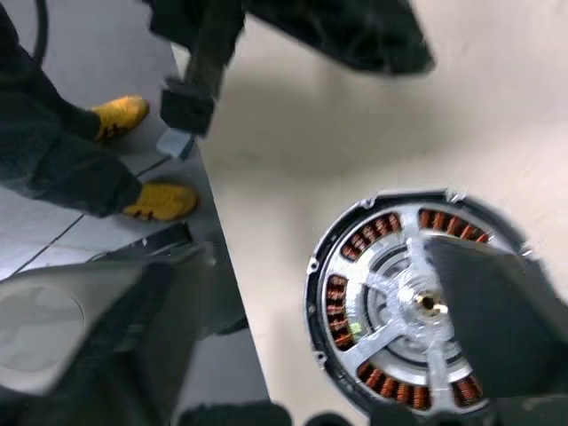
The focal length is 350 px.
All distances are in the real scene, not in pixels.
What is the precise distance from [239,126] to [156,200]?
0.696m

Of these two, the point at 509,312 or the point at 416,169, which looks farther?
the point at 416,169

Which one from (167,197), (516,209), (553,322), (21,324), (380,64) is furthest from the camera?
(167,197)

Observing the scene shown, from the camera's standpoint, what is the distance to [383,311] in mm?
128

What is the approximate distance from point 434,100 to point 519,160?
0.048 m

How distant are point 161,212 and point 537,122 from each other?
78.0 cm

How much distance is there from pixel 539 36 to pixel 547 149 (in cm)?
6.1

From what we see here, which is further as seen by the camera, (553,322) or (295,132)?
(295,132)

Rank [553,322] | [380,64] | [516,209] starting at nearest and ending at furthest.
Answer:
1. [553,322]
2. [380,64]
3. [516,209]

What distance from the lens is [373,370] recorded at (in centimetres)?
12.6

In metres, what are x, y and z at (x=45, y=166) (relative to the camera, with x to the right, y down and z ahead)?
(-0.376, -0.080, 0.560)

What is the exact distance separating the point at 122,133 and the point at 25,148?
1.395 ft

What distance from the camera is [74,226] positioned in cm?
86.6

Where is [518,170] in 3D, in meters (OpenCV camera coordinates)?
(0.111, -0.021, 0.162)

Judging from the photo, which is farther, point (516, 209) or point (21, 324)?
point (21, 324)

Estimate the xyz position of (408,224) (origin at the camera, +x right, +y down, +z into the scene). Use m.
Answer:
(0.048, 0.004, 0.132)

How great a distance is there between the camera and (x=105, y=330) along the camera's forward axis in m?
0.062

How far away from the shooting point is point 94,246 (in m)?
0.850

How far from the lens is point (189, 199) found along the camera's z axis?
86.0cm

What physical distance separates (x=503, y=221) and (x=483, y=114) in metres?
0.070

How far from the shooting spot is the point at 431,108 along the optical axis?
0.568ft

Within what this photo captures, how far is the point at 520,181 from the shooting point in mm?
161

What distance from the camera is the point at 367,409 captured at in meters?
0.121
